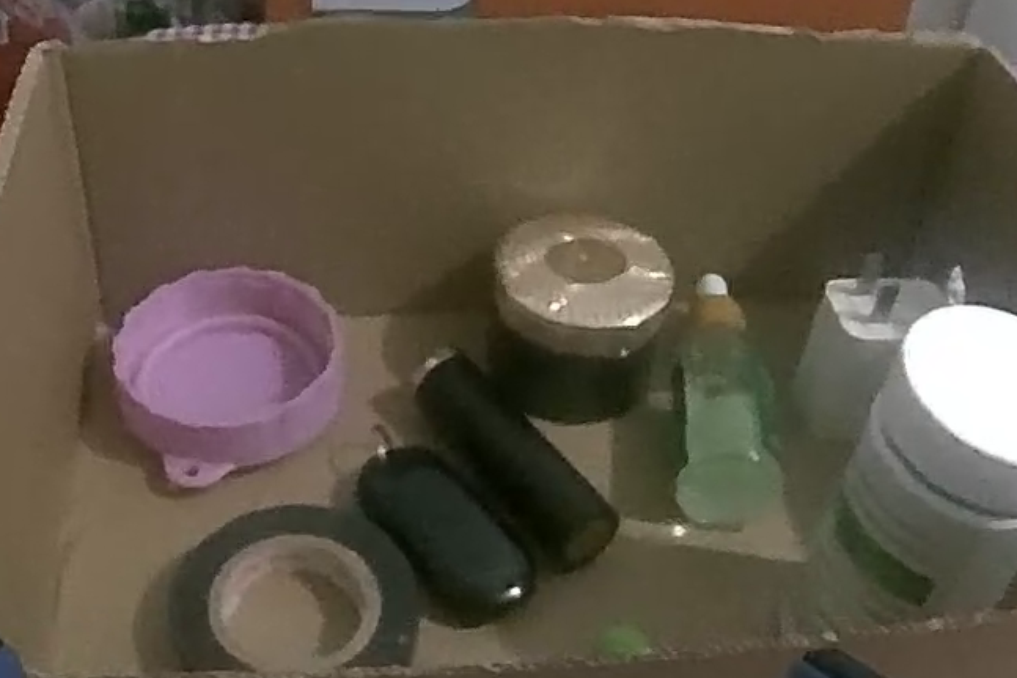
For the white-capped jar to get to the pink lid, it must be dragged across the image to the left.
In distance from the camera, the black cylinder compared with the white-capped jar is farther.
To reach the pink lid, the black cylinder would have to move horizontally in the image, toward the left.
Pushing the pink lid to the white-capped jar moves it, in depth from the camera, closer
